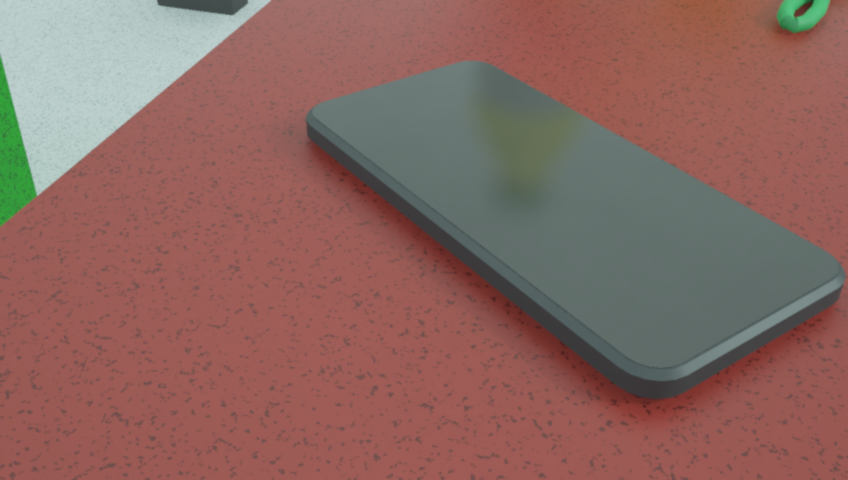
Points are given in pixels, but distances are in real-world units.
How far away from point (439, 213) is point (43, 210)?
0.10 m

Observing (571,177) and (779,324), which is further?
(571,177)

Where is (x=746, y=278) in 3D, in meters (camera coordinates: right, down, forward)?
(0.074, 0.009, 0.217)

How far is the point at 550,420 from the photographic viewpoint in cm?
19.1

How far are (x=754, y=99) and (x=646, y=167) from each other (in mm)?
76

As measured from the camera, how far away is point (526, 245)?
8.91 inches

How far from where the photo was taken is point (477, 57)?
0.34m

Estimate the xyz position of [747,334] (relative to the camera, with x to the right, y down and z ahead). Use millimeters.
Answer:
(69, 20, 202)

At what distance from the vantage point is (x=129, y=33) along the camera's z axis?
2.31 meters

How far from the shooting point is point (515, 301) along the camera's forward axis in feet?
0.71

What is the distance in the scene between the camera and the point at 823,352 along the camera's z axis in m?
0.21

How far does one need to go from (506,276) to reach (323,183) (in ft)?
0.23

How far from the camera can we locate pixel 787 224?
0.821 ft

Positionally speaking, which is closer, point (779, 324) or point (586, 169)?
point (779, 324)

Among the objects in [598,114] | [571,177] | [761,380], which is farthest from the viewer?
[598,114]

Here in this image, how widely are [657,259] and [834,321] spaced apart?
0.04 m

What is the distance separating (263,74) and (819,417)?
0.681 feet

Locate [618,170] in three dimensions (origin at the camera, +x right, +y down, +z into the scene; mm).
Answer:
(52, -19, 256)

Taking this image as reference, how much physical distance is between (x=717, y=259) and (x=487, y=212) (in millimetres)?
56

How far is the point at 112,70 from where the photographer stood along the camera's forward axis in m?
2.14

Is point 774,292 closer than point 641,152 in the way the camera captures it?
Yes

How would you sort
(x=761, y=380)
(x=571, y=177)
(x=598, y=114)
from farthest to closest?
(x=598, y=114)
(x=571, y=177)
(x=761, y=380)

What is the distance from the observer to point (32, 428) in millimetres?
187
